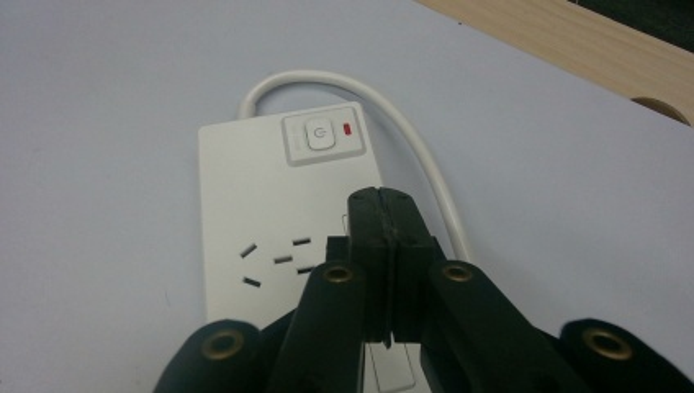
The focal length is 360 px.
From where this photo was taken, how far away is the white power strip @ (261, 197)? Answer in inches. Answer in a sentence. Looking through the camera, the white power strip @ (261, 197) is about 6.4 in away.
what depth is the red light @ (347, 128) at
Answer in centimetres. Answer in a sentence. The range from the camera to the red light @ (347, 128) is 17.6 cm.
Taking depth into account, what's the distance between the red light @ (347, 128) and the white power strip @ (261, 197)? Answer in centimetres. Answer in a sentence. The direct distance between the red light @ (347, 128) and the white power strip @ (261, 197) works out to 5.4 cm.
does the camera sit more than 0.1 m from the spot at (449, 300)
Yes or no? No
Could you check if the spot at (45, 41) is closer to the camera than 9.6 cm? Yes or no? No
